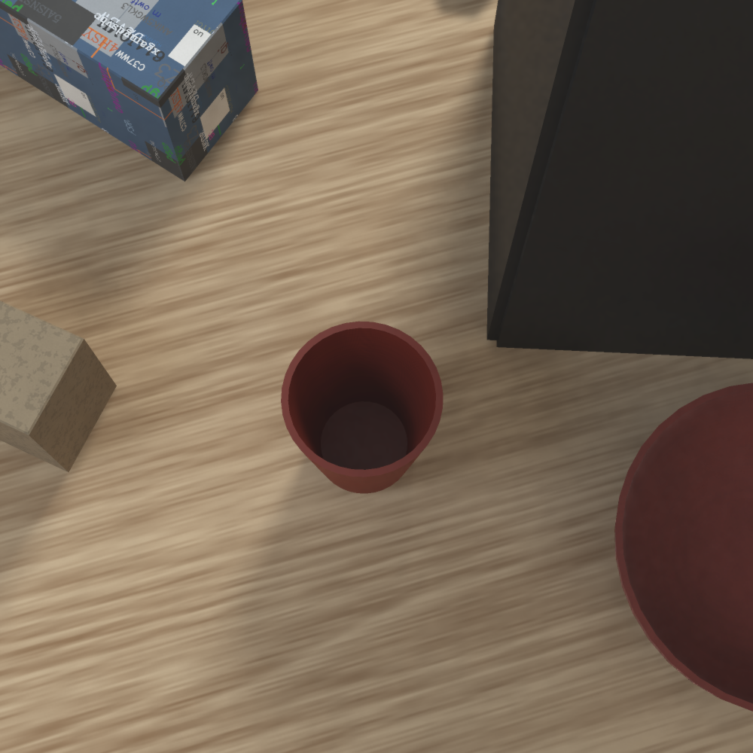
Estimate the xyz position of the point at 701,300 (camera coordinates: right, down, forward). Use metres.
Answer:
(0.139, -0.033, 0.520)

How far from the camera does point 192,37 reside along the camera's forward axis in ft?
1.81

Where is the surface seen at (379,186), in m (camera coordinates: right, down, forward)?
(0.002, -0.097, 0.617)

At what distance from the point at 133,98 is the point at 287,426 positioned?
177mm

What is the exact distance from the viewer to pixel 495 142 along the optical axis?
1.944 feet

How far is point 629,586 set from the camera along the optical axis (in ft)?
1.67

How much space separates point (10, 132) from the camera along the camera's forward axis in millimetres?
627

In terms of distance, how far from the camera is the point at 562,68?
0.36 metres

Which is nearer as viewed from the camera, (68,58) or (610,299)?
(610,299)

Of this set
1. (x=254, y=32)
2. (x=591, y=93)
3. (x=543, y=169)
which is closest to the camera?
(x=591, y=93)

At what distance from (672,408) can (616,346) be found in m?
0.04

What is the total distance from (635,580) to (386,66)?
0.29 metres

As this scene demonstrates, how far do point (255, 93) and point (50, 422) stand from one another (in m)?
0.21

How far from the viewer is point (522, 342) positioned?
583mm

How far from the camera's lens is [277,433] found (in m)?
0.58

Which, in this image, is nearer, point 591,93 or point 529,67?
point 591,93

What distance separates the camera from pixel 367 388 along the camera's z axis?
565 millimetres
